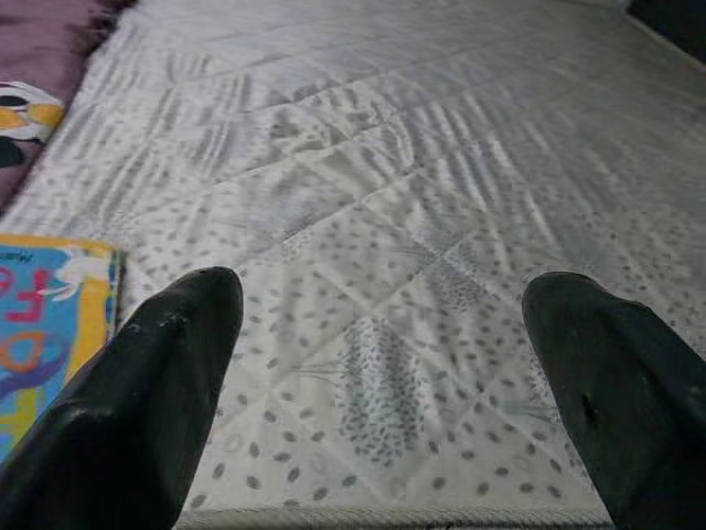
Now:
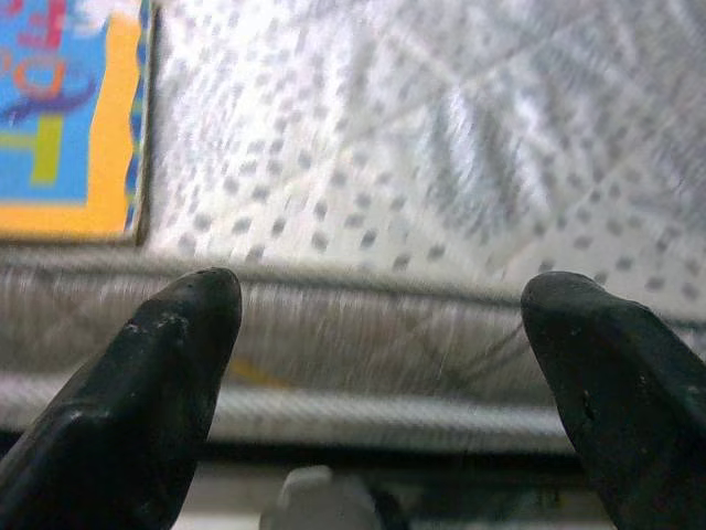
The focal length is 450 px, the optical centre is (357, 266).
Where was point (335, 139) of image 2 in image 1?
[267, 377]
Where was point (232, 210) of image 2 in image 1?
hidden
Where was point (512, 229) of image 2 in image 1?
[410, 449]
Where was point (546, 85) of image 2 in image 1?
[439, 304]
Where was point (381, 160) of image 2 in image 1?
[304, 394]
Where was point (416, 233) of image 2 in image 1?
[332, 463]
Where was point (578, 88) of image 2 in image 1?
[465, 304]
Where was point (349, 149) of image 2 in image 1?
[278, 386]
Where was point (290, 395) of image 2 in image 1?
out of view
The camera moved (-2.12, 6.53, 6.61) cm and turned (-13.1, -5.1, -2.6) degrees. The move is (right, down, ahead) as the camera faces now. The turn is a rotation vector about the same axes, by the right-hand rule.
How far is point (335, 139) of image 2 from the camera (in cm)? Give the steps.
Same point in image 1: (267, 377)
Lens distortion: small
With the camera's turn undone = (267, 377) rotated by (13.1, 5.1, 2.6) degrees = (308, 268)
Parallax in y = 268 - 139 = 129 px
Pixels from centre = 268 - 266 = 2 px
Depth = (focal length · move down - pixels from centre · move ahead) / parallax = (450 · 6.53 - 2 · 6.61) / 129 = (2938.5 - 13.22) / 129 = 2925.28 / 129 = 22.7 cm
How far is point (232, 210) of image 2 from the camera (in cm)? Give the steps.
Same point in image 1: hidden, so can't triangulate
Depth ≈ 19.6 cm
